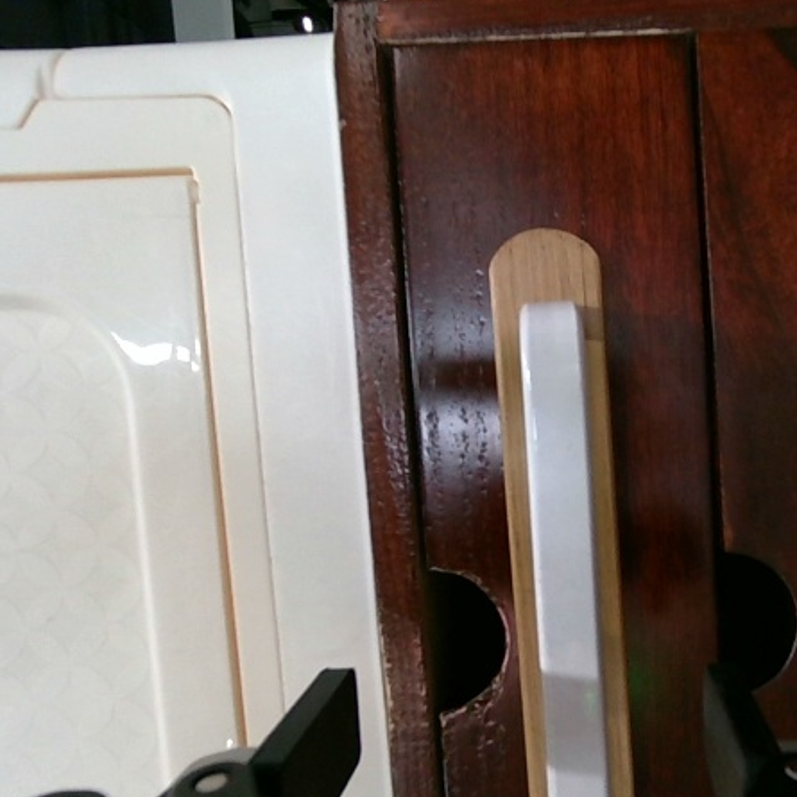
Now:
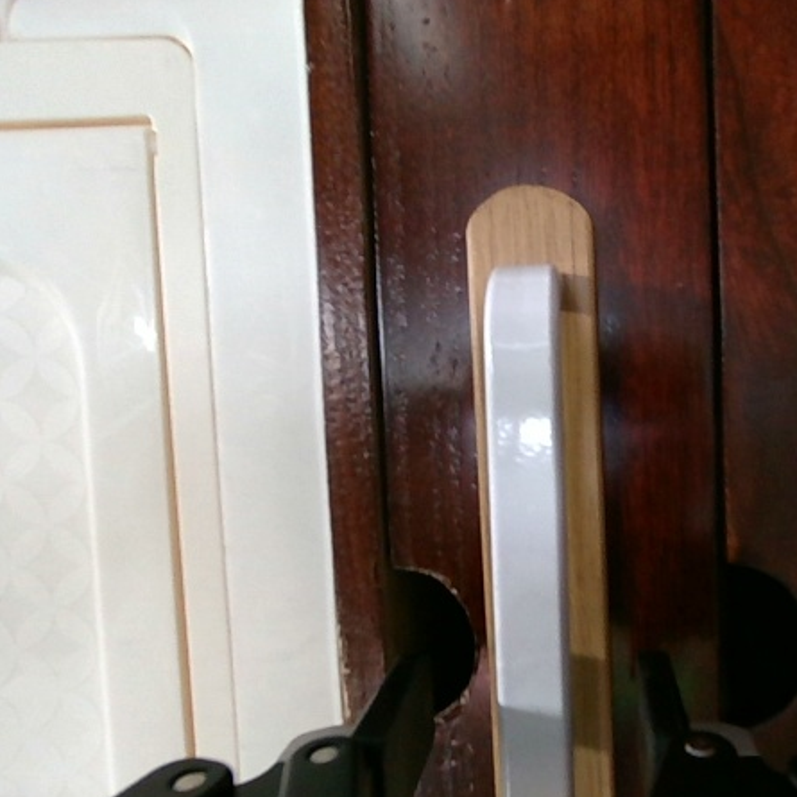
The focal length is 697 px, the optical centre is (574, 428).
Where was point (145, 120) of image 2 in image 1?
[187, 171]
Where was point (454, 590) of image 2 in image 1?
[485, 587]
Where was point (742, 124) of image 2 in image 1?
[726, 175]
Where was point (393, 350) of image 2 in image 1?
[423, 374]
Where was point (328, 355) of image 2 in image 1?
[365, 381]
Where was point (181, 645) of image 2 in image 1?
[230, 651]
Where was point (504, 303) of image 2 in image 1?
[537, 335]
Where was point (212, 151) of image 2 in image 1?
[250, 199]
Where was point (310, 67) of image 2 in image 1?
[342, 124]
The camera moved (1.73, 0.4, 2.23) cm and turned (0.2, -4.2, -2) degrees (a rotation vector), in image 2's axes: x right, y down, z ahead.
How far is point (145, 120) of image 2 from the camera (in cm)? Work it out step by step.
Match in image 1: (187, 171)
Lens distortion: small
With the camera's turn undone = (187, 171) rotated by (-0.2, 4.2, 2) degrees = (260, 171)
Parallax in x = 260 - 145 = 115 px
Pixels from centre = 260 - 574 = -314 px
Depth = (focal length · move right - pixels from centre · move ahead) / parallax = (697 · 1.73 - (-314) · 2.23) / 115 = (1205.81 - (-700.22)) / 115 = 1906.03 / 115 = 16.6 cm
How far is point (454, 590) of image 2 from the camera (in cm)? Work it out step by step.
Match in image 1: (485, 587)
Lens distortion: small
With the camera's turn undone = (485, 587) rotated by (-0.2, 4.2, 2) degrees = (531, 586)
Parallax in x = 531 - 454 = 77 px
Pixels from centre = 531 - 574 = -43 px
Depth = (focal length · move right - pixels from centre · move ahead) / parallax = (697 · 1.73 - (-43) · 2.23) / 77 = (1205.81 - (-95.89)) / 77 = 1301.7 / 77 = 16.9 cm
